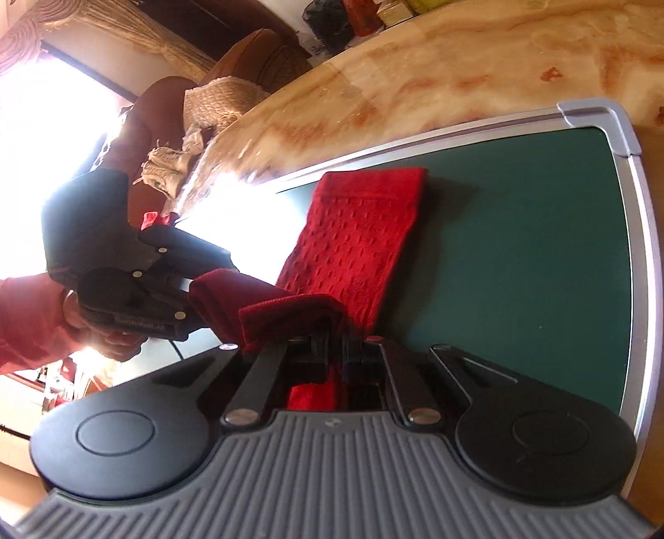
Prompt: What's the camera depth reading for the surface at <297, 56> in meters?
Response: approximately 1.320 metres

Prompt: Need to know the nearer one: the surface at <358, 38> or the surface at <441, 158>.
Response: the surface at <441, 158>

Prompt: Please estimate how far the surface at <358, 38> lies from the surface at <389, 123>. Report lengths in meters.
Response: approximately 1.626 metres

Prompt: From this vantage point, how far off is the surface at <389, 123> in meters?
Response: approximately 0.286 metres

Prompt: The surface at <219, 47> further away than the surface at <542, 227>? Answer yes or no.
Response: yes

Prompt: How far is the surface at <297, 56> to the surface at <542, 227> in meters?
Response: approximately 1.557 metres

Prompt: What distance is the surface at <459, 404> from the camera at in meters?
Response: approximately 0.064 metres

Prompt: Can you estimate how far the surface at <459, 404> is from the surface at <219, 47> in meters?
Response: approximately 3.001 metres

